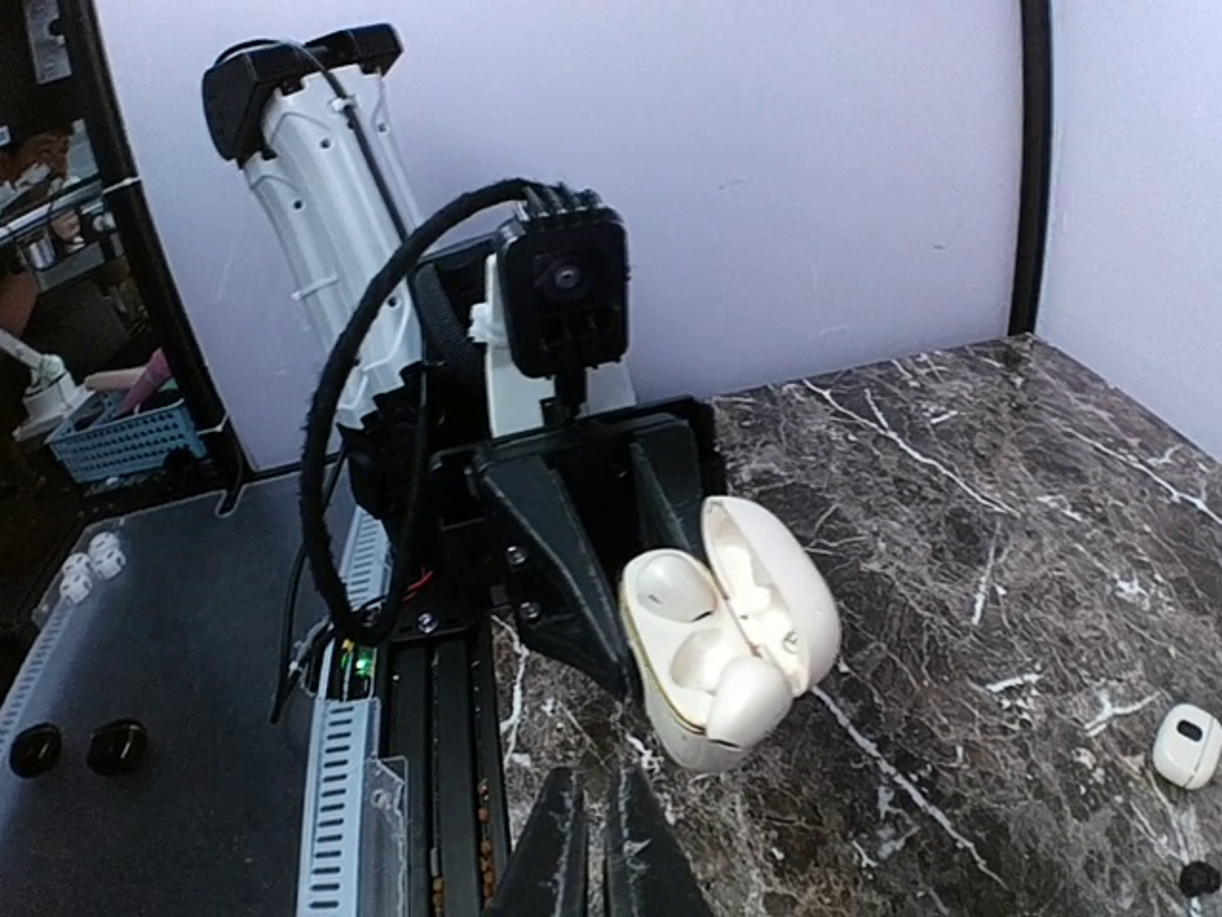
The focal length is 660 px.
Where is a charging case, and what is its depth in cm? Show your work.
Location: (736, 639)
Edge pixels: (645, 694), (809, 560)
Apparent size = sqrt((809 - 645)**2 + (694 - 560)**2) = 212 px
Actual size ~ 4.5 cm
Distance = focal length * actual size / apparent size = 660 * 4.5 / 212 = 14.0 cm
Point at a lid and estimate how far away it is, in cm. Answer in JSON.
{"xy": [783, 602], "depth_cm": 12.5}
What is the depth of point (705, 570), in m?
0.149
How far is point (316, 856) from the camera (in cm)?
31.0
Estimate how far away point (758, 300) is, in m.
0.697
